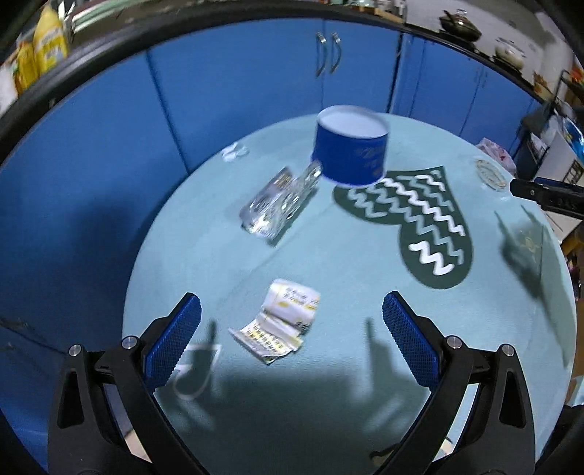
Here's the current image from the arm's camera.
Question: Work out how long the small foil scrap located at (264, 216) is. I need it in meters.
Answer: 0.081 meters

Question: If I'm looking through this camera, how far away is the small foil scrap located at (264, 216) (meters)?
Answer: 0.153 meters

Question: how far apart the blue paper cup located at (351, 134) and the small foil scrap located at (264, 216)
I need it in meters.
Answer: 0.102 meters

